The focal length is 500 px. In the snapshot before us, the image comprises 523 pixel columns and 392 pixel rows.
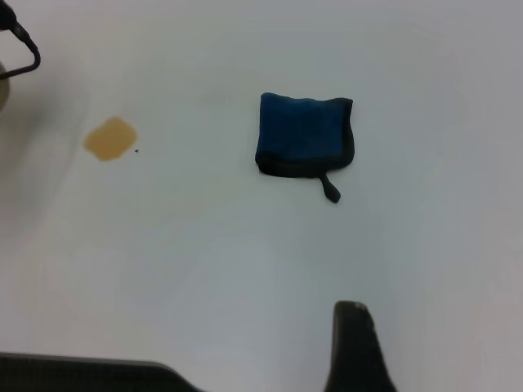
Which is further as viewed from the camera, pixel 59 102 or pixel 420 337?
pixel 59 102

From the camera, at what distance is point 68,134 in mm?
612

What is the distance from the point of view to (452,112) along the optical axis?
0.605 m

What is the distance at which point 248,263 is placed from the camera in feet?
1.650

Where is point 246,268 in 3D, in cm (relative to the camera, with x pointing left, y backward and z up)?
(1.1, -50.0, -6.9)

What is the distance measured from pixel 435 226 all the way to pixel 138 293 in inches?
12.16

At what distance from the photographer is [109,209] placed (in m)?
0.548

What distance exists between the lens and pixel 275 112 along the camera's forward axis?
1.969ft

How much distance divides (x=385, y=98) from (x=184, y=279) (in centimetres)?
33.6

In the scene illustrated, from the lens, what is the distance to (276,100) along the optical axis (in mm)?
613

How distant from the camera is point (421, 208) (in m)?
0.530

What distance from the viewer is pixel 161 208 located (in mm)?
546

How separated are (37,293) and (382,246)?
348 millimetres

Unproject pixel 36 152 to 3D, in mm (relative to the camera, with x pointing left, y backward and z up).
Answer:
(263, -598, 57)

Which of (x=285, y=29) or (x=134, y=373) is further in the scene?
(x=285, y=29)

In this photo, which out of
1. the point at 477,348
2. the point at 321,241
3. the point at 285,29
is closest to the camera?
the point at 477,348

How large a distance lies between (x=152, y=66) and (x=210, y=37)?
9.6 centimetres

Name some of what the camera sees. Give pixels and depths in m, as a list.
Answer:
- stain [110, 137]: 0.606 m
- rag [303, 134]: 0.583 m
